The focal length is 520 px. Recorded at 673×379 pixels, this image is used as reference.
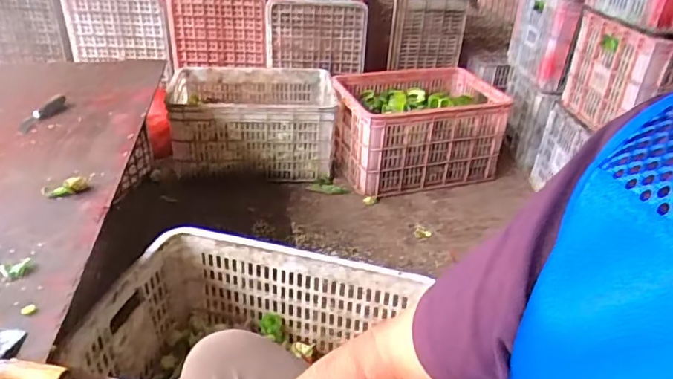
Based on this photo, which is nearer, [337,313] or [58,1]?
[337,313]

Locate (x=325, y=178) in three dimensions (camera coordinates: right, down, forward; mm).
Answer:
(-34, -34, 1669)

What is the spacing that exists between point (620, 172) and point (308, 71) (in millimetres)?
1589

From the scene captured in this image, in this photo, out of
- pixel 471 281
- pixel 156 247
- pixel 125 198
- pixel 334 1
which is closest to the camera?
pixel 471 281

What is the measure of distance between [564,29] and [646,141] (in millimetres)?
1511

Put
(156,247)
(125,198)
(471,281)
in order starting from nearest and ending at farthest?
(471,281), (156,247), (125,198)

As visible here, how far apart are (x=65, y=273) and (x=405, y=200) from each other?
41.16 inches

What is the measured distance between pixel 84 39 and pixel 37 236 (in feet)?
3.842

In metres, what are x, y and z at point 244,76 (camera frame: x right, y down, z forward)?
(-0.309, -0.376, 1.754)

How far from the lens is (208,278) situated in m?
1.028

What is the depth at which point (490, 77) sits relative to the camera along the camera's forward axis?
75.85 inches

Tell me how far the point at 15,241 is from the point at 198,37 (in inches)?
44.19

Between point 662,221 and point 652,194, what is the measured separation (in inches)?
0.50

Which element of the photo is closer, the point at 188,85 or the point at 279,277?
the point at 279,277

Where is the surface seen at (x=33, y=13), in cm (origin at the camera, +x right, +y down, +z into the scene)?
(-102.4, -59.3, 177.2)

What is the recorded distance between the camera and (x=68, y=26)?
180.5 cm

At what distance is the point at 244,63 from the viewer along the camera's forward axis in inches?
73.65

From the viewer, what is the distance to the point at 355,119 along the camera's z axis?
152.4cm

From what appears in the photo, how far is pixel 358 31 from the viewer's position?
5.743ft

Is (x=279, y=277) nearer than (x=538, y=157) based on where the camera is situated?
Yes

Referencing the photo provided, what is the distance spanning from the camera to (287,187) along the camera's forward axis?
1.639 metres

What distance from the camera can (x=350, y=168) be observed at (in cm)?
166.6

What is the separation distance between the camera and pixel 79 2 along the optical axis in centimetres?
174.2
